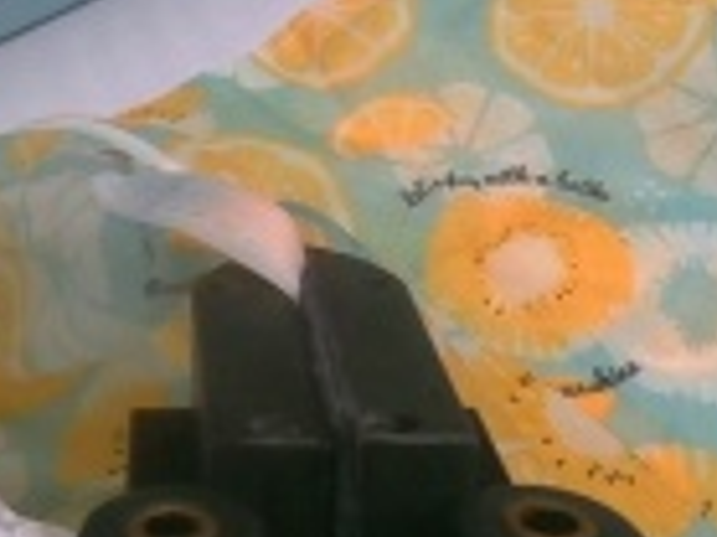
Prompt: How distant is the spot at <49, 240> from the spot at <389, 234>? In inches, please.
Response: 4.4 in

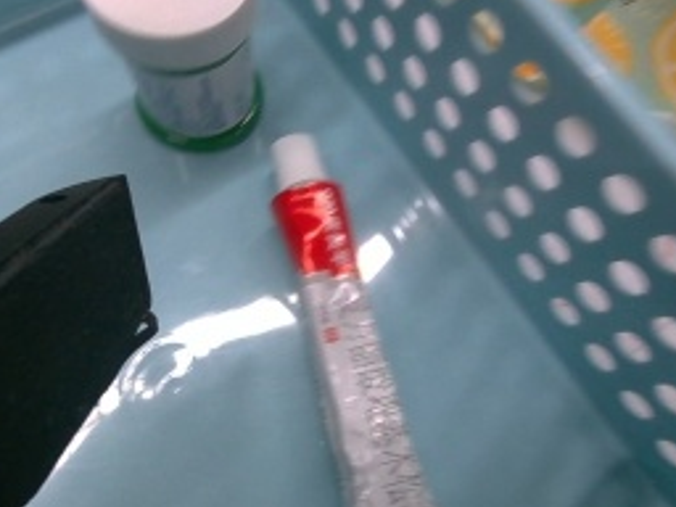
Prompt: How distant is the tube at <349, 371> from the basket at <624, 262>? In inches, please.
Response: 2.8 in

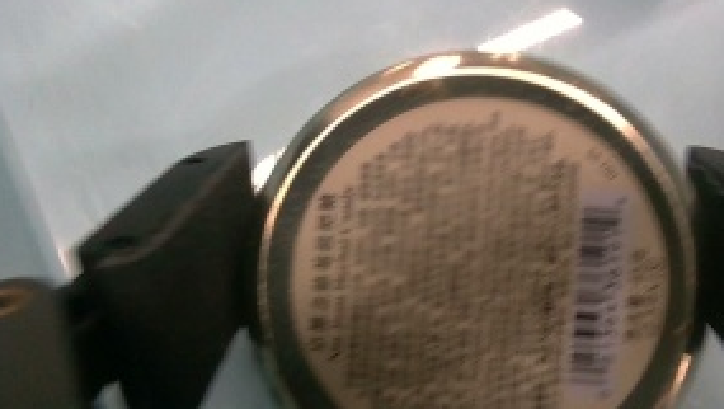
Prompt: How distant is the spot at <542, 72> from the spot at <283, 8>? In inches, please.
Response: 2.2 in

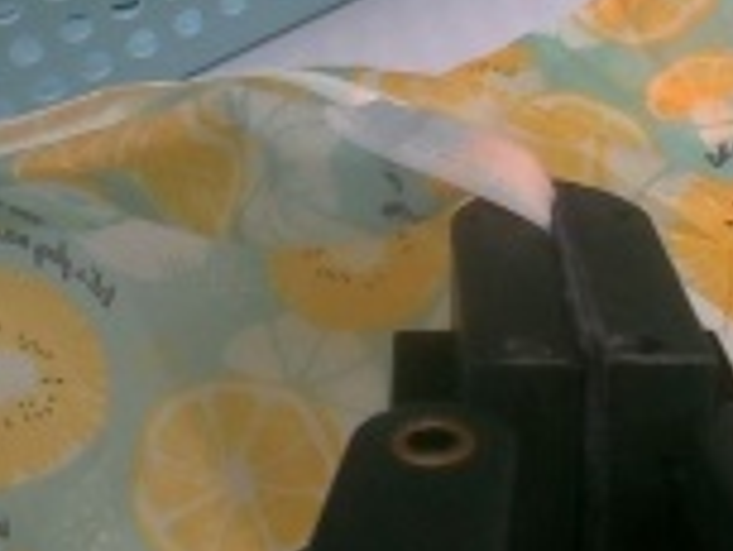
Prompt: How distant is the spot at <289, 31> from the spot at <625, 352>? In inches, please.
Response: 10.7 in

